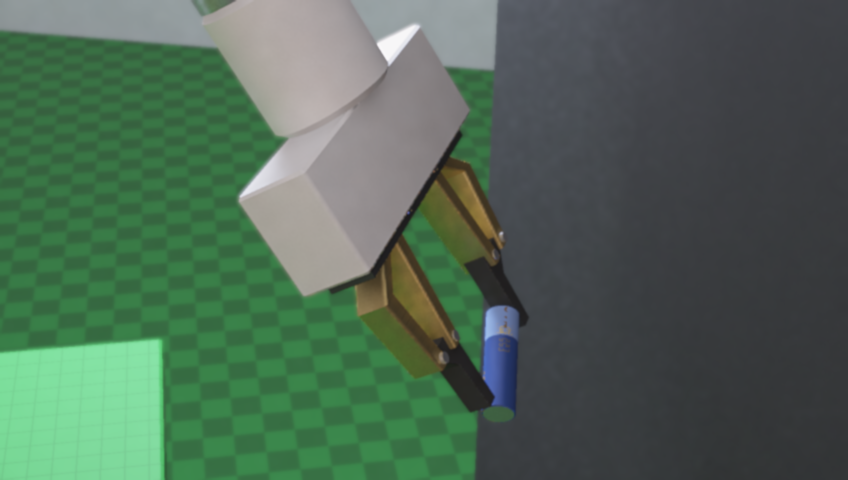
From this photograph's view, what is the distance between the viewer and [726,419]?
1.626ft

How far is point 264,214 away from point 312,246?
0.068 feet

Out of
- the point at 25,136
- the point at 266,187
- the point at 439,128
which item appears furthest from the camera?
the point at 25,136

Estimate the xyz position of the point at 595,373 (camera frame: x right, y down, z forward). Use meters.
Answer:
(0.084, 0.065, 0.663)

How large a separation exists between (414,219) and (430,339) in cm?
208.9

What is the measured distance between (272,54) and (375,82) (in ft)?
0.135

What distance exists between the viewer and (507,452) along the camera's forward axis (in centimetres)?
88.5

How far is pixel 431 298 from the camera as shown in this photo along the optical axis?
1.733 ft

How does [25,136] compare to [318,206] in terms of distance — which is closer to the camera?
[318,206]

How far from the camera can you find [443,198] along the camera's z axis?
56.7 centimetres

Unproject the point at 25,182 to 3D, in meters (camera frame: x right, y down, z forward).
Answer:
(-0.796, -0.115, 2.706)

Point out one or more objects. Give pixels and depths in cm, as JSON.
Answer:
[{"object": "battery", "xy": [501, 362], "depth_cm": 56.6}]

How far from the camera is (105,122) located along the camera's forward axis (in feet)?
9.645

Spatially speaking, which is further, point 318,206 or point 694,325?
point 694,325

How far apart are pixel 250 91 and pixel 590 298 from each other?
0.225 metres

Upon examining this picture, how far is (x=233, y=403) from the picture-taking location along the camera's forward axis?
211.4 cm

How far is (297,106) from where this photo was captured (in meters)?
0.506

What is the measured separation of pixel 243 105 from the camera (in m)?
3.024
